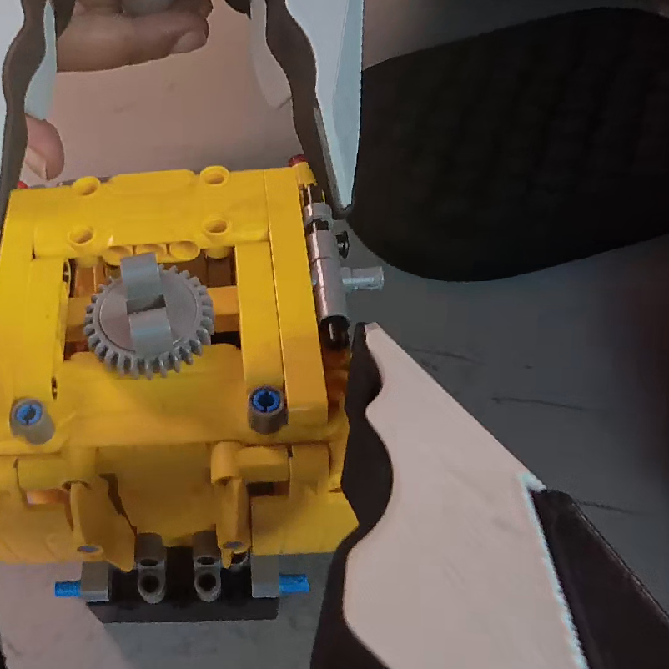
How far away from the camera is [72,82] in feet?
1.132

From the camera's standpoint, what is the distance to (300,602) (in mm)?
211

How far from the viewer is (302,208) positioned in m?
0.170

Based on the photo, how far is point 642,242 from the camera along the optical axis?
0.316 metres

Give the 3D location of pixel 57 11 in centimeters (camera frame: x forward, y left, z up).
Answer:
(19.6, 8.5, 9.6)

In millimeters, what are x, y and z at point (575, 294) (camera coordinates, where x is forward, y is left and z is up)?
(296, -86, 13)

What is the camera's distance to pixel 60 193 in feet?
0.527

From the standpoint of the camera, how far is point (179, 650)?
0.196m

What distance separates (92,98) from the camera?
34.0 centimetres

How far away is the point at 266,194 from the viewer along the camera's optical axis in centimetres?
17.0

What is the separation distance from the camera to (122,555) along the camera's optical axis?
0.476ft
